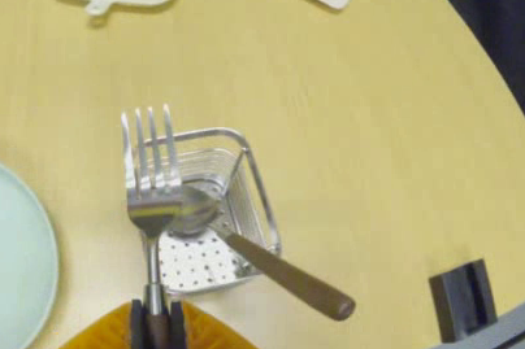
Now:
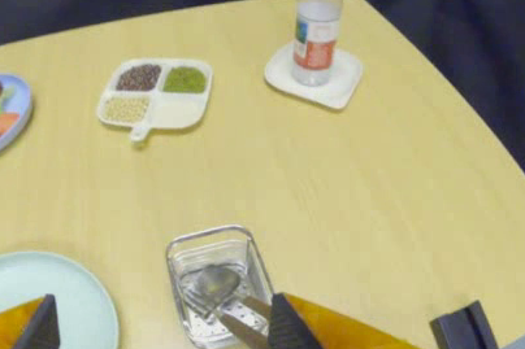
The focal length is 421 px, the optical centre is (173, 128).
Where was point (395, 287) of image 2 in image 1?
[395, 228]
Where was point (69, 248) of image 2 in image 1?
[0, 146]
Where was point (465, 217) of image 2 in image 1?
[469, 153]
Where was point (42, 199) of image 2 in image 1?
out of view
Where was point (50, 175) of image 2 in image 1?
out of view
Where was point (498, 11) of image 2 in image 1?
out of view
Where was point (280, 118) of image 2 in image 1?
[267, 10]
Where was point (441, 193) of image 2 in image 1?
[445, 122]
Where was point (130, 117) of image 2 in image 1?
out of view
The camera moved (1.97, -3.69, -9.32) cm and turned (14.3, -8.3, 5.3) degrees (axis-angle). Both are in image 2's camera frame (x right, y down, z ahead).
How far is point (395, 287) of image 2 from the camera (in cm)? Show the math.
Same point in image 1: (395, 228)
Lens distortion: too large to triangulate
Estimated depth ≈ 33.8 cm
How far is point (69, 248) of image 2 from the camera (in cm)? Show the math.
Same point in image 1: (0, 146)
Lens distortion: too large to triangulate
Estimated depth ≈ 43.8 cm
